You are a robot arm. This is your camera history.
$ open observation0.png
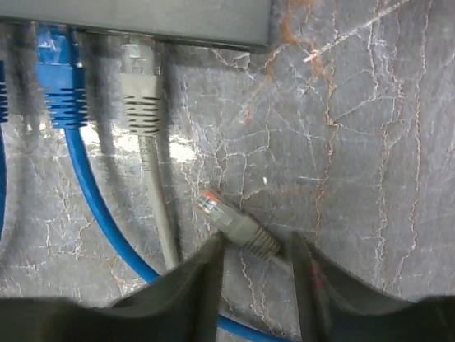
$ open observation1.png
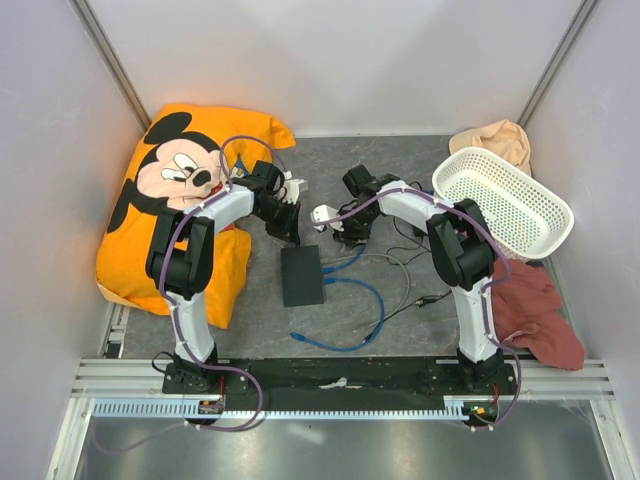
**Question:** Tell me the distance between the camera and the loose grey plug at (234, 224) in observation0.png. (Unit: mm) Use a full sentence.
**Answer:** The range from the camera to the loose grey plug at (234, 224) in observation0.png is 143 mm.

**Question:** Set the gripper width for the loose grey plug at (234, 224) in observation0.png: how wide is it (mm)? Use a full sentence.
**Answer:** The loose grey plug at (234, 224) in observation0.png is roughly 14 mm across.

